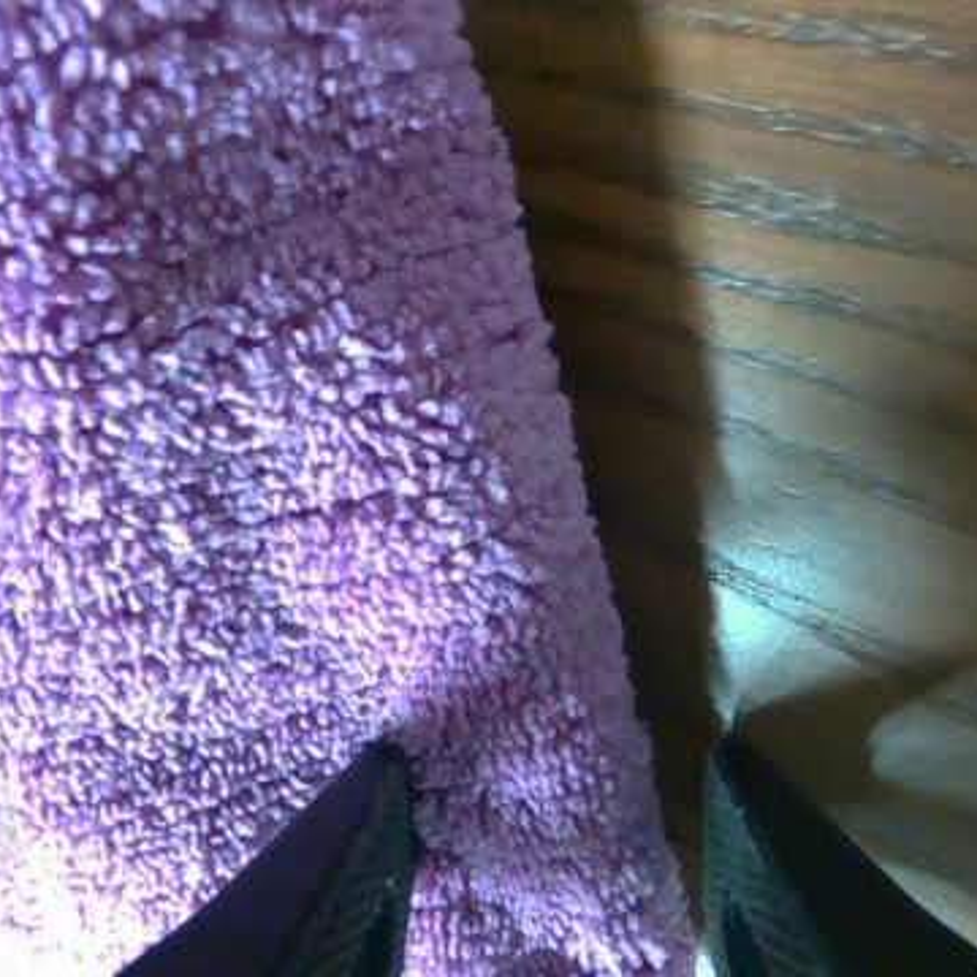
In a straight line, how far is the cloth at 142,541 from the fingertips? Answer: It measures 5.2 centimetres.
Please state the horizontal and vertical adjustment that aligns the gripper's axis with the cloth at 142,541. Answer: It's 4.4 centimetres left and 2.6 centimetres up in the gripper's frame.
